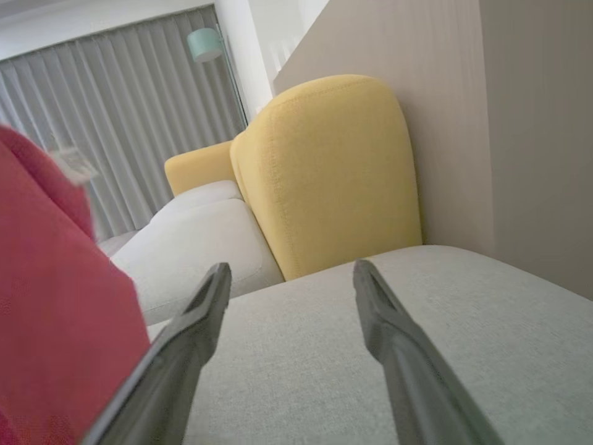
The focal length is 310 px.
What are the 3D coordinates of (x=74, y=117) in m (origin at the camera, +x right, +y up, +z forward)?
(-2.440, 1.160, 3.320)

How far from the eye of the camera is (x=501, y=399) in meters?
0.21

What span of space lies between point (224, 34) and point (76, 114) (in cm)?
182.8

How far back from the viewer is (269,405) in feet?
0.82

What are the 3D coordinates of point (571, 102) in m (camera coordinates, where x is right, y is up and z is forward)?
(0.429, 0.187, 0.483)

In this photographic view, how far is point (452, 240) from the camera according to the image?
600 mm

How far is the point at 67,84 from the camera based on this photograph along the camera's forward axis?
3252 millimetres

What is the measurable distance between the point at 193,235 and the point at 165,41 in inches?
131.02

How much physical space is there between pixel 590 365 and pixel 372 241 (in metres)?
0.41

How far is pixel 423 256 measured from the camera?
48.2 cm

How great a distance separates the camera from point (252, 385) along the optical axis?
27.4cm

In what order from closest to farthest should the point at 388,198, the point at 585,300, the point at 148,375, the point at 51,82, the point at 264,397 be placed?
the point at 148,375 < the point at 264,397 < the point at 585,300 < the point at 388,198 < the point at 51,82

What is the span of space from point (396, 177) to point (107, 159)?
12.325 ft

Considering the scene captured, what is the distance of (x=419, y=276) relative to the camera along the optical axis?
413 millimetres

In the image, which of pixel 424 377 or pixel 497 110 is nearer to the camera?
pixel 424 377

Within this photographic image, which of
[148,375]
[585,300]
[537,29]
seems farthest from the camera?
[537,29]

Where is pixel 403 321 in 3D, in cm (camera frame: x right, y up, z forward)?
(2.9, -2.7, 8.0)

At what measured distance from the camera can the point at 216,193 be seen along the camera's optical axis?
83.28 inches

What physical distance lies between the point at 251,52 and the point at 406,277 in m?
2.12

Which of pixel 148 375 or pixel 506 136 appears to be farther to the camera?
pixel 506 136

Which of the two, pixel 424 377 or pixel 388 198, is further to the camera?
pixel 388 198

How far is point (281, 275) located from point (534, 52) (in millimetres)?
595

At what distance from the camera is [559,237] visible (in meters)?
0.54
